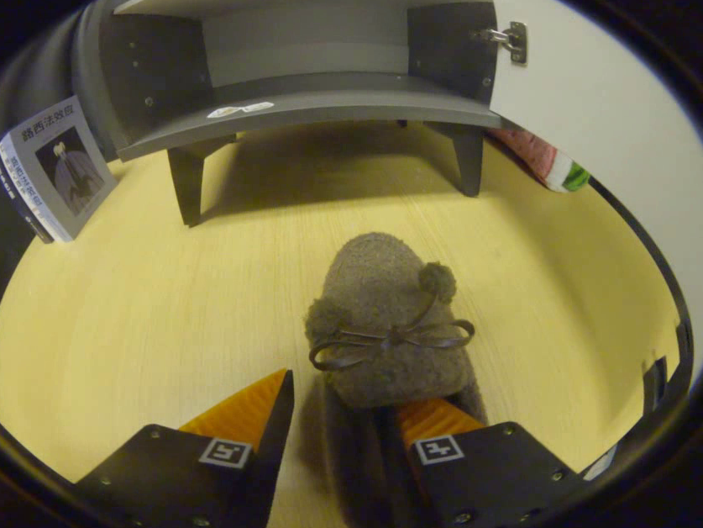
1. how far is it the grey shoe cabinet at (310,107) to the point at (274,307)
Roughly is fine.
18 cm
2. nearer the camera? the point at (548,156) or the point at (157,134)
the point at (157,134)
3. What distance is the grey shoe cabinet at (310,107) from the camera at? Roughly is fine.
18 cm
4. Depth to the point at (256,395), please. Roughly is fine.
11 cm
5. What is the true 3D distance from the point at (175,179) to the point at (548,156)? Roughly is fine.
49 cm
